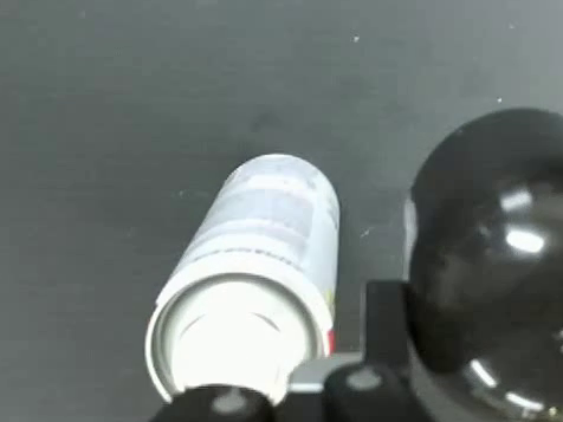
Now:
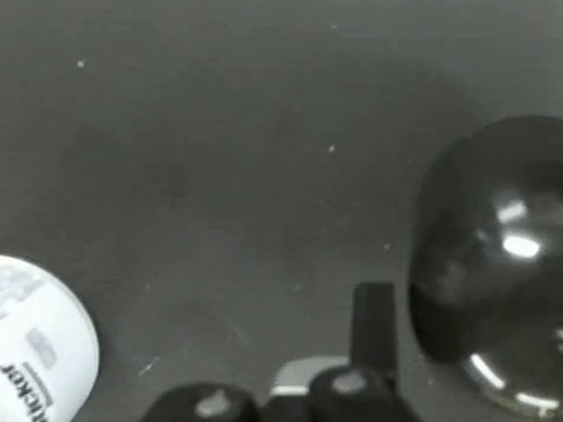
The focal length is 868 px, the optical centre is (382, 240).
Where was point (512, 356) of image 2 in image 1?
moved
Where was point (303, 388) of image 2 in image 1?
on the gripper
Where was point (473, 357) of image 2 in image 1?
moved
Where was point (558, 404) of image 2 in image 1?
moved
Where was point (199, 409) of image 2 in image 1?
on the gripper
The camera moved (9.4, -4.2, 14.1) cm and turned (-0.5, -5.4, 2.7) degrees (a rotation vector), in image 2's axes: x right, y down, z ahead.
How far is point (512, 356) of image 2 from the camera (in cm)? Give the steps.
In image 1: it moved, so can't triangulate
Depth ≈ 15.7 cm
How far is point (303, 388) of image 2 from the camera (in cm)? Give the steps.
In image 1: it moves with the camera, so can't triangulate
Depth ≈ 13.0 cm
